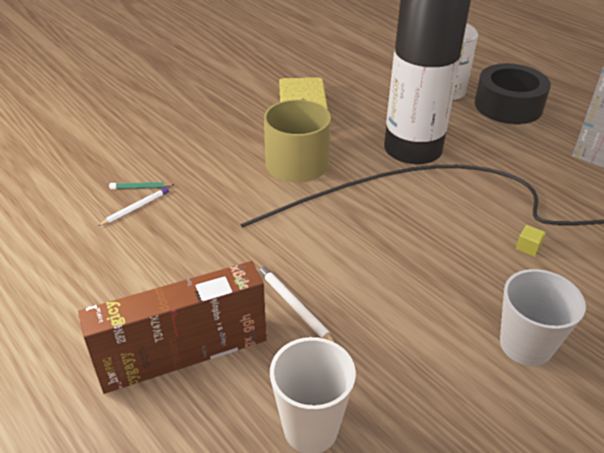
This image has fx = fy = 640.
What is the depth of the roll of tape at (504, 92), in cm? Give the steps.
Physical size ≈ 10.6 cm
Opposite edges: (477, 86), (545, 101)
Apparent size = √((545 - 477)² + (101 - 86)²) = 70 px
Depth = focal length · physical size / apparent size = 640 · 10.6 / 70 = 96.9 cm
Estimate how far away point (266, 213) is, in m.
0.841
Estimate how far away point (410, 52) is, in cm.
82.8
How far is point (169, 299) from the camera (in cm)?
61.5
